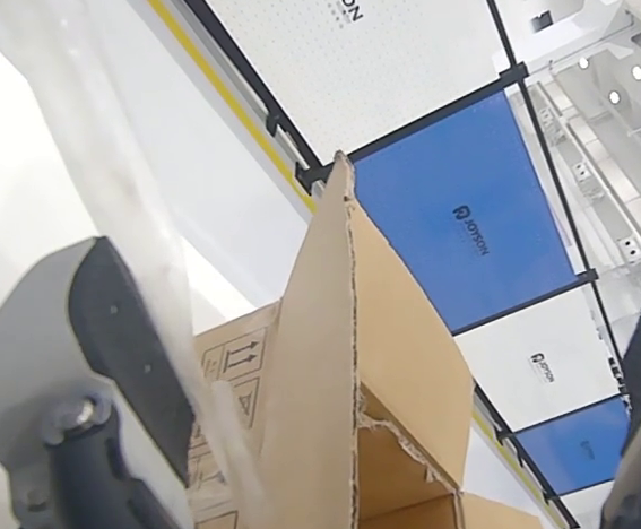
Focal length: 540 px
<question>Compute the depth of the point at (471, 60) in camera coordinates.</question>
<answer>222.5 cm, roughly.</answer>
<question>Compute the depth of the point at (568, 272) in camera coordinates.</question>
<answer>304.9 cm, roughly.</answer>
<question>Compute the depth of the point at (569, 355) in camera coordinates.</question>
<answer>354.1 cm, roughly.</answer>
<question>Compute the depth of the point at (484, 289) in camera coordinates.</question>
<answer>314.9 cm, roughly.</answer>
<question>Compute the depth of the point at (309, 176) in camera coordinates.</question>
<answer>264.1 cm, roughly.</answer>
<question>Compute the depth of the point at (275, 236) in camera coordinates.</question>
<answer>224.0 cm, roughly.</answer>
